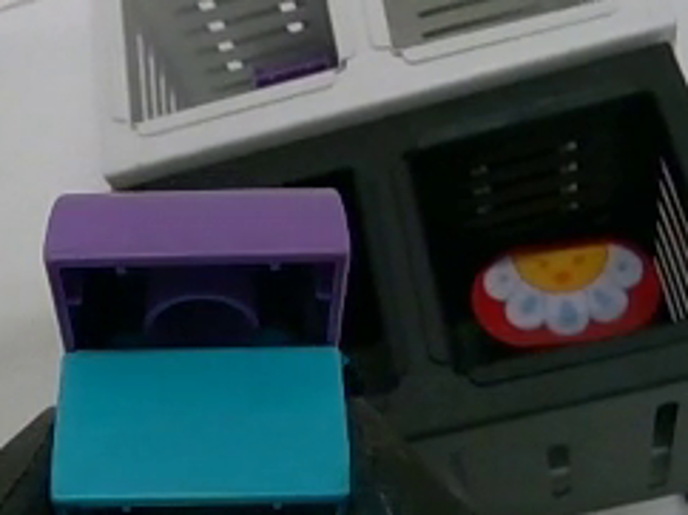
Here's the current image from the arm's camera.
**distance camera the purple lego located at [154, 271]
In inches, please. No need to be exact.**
The purple lego located at [154, 271] sits about 5 in away.

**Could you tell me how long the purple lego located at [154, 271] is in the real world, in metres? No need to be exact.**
close to 0.03 m

